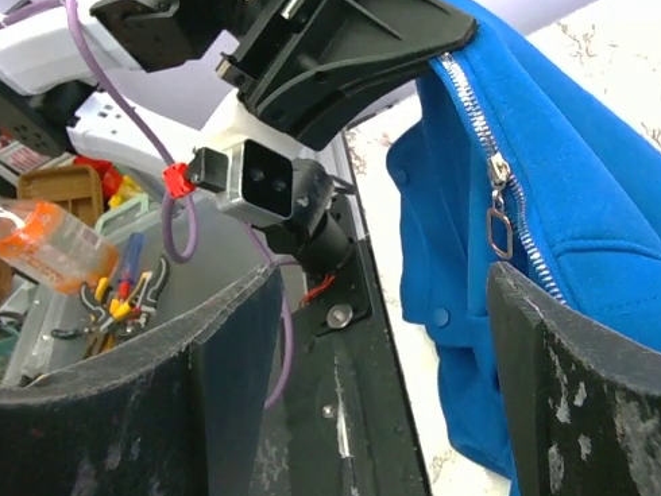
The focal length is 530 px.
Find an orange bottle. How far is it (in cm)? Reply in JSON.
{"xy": [41, 239], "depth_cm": 72.1}
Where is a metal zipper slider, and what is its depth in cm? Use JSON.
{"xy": [497, 165], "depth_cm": 20.7}
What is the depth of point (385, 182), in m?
0.68
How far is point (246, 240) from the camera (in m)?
0.72
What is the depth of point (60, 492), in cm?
5.8
